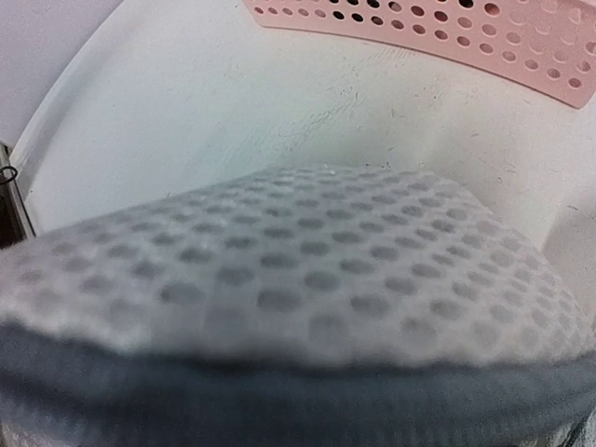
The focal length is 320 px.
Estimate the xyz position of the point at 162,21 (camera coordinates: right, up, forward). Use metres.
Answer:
(-0.164, 0.257, 0.328)

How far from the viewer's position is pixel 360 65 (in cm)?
20.1

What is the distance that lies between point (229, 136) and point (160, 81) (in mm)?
129

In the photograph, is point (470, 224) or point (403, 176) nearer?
point (470, 224)

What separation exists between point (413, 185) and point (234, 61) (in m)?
0.184

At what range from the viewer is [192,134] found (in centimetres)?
23.4

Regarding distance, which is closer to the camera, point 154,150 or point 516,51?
point 516,51

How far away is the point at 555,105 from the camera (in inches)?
5.71

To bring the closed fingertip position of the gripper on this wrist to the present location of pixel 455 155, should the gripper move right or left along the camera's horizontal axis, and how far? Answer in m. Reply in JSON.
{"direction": "right", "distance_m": 0.091}

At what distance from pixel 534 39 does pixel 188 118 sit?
248 millimetres

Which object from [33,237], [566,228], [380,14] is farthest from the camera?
[33,237]

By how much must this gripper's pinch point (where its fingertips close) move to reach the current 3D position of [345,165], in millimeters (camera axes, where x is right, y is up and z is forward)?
(31, 86, 89)

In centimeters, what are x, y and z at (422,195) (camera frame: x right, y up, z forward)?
(6.7, 1.5, 15.5)

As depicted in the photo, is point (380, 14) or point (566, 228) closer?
point (566, 228)

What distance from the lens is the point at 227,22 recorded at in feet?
0.893

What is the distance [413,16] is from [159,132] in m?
0.215

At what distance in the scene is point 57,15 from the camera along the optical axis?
0.358m

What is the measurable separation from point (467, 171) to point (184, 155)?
0.193 m

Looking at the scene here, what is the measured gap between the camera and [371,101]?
0.189 m

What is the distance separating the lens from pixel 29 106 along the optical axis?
0.403 m

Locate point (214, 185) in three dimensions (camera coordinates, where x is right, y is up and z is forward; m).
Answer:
(-0.052, 0.026, 0.209)

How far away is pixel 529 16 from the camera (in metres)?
0.106

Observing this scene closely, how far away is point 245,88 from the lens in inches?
9.06

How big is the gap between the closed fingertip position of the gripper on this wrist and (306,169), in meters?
0.128

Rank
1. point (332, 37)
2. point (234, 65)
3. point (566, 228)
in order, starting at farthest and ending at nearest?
point (234, 65)
point (332, 37)
point (566, 228)

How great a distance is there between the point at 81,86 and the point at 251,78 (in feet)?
1.006
